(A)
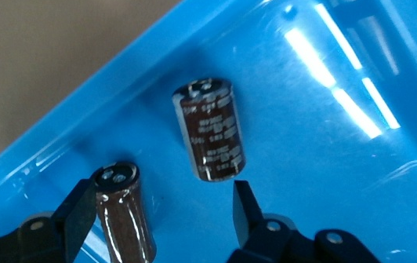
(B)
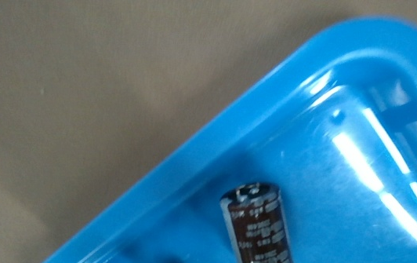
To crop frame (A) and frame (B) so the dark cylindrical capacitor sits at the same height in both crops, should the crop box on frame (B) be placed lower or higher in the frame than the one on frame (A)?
lower
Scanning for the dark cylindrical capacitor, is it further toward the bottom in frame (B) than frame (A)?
yes
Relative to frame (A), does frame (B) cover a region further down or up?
up
